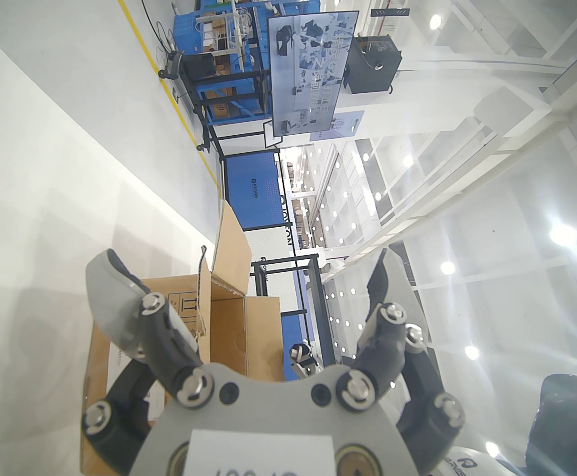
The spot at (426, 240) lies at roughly four hundred sixty-eight centimetres from the camera.
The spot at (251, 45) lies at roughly two hundred thirty-eight centimetres from the camera.
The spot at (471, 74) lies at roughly two hundred ninety-four centimetres from the camera.
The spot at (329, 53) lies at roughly two hundred twelve centimetres from the camera.
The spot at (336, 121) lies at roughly three hundred twenty-three centimetres from the camera.
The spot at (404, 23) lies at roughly three hundred one centimetres from the camera.
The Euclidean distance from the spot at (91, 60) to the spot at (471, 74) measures four hundred sixty-four centimetres.
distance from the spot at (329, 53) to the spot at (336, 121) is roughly one hundred seventeen centimetres
